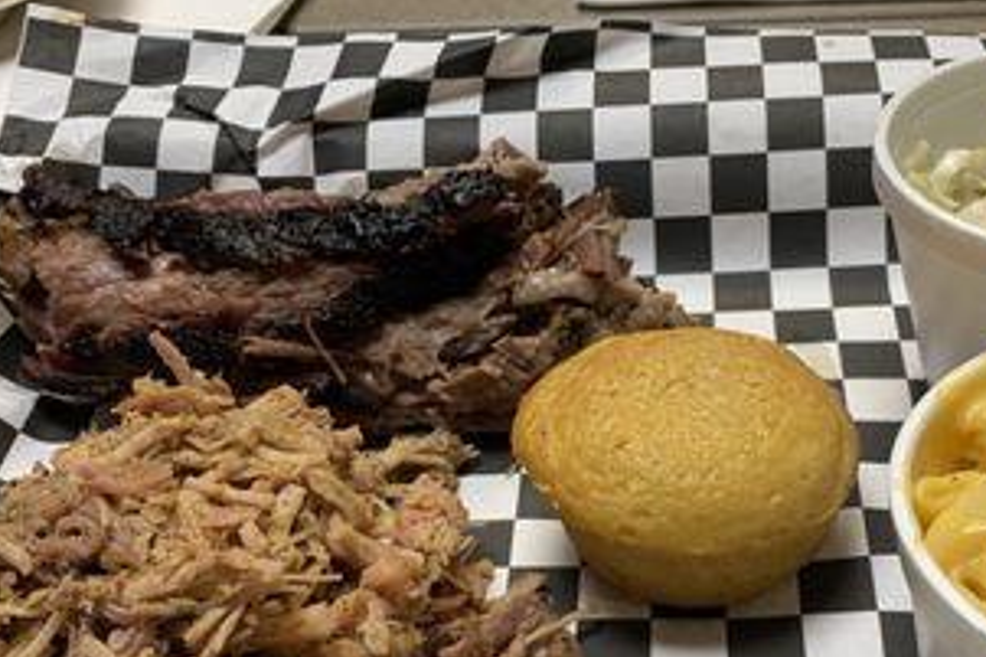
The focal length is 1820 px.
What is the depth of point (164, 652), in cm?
32.1
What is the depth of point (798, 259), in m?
0.449
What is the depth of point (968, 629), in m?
0.293
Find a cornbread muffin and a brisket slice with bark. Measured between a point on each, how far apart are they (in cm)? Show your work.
Cornbread muffin: pixel (690, 462), depth ≈ 35.2 cm
Brisket slice with bark: pixel (328, 289), depth ≈ 39.5 cm
Gap across the image ≈ 8.7 cm
Depth gap = 39.5 - 35.2 = 4.3 cm
Straight-line distance = √(gap across the image² + depth gap²) = √(8.7² + 4.3²) = 9.7 cm
